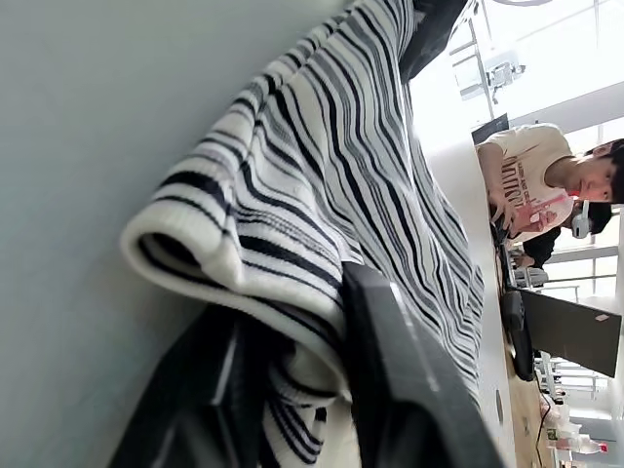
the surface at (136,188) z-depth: 7 centimetres
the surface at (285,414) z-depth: 8 centimetres
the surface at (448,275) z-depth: 20 centimetres
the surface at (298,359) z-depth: 7 centimetres
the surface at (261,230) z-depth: 7 centimetres
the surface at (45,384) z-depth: 6 centimetres
